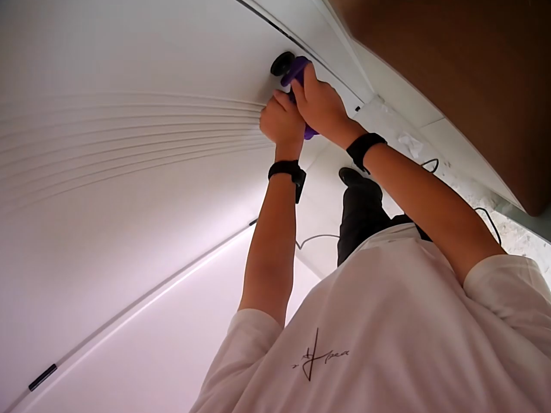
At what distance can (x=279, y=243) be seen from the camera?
42.0 centimetres

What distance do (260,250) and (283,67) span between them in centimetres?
32.3

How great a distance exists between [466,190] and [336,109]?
1.128 meters

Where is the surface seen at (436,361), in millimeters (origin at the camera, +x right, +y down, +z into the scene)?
(129, 135, 168)

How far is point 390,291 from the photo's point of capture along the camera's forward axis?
29.3 centimetres

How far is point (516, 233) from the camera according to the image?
3.379 ft

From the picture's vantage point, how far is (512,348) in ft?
0.412

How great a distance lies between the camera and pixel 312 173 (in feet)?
5.010

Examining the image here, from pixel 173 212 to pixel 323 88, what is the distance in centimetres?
54.8

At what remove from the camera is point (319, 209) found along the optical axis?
1.540m

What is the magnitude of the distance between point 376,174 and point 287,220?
164 millimetres

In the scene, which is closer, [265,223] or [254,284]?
[254,284]

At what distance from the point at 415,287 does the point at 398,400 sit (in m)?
0.159

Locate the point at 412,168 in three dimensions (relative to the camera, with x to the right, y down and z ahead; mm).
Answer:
(200, -59, 351)

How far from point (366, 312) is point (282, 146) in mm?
335

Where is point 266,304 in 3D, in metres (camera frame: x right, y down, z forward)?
(-0.018, 0.139, 0.365)

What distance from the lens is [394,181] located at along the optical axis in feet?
1.184

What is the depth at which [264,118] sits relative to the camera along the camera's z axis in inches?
19.28

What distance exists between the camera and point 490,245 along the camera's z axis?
25.0 cm
